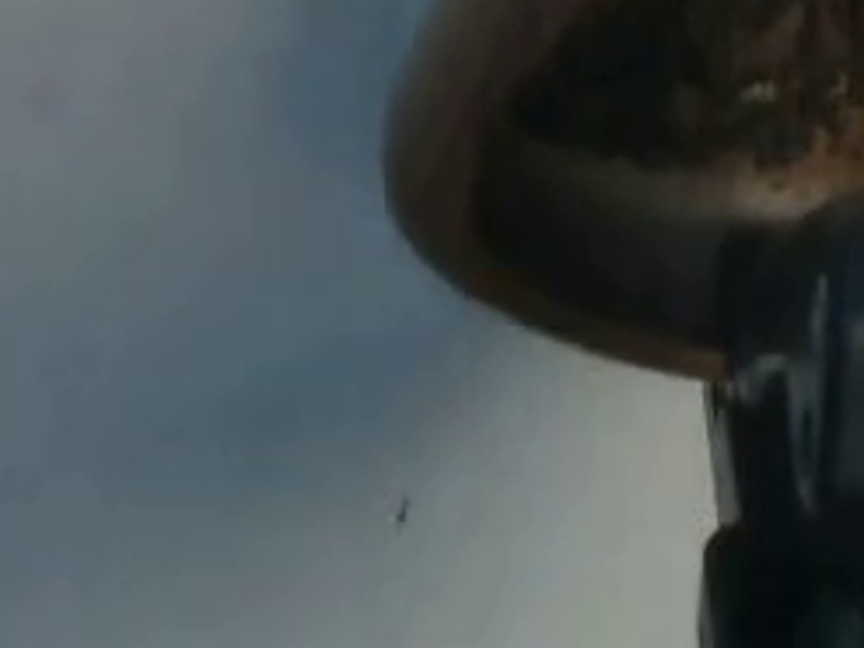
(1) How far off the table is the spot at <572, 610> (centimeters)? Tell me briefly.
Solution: Its height is 0.0 cm.
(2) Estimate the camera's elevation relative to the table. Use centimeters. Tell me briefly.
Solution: It's 24.6 cm up.
